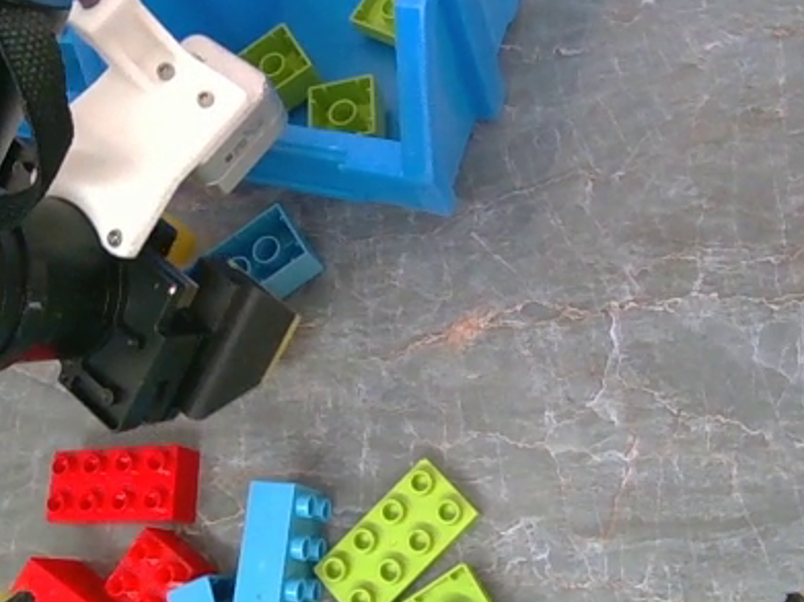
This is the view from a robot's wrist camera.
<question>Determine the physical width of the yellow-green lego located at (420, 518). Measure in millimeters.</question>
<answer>32 mm wide.</answer>
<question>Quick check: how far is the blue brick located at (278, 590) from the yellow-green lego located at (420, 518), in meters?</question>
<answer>~0.06 m</answer>
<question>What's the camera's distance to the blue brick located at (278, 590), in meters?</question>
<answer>0.30 m, roughly.</answer>
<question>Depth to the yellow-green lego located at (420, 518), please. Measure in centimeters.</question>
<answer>It's about 32 cm away.</answer>
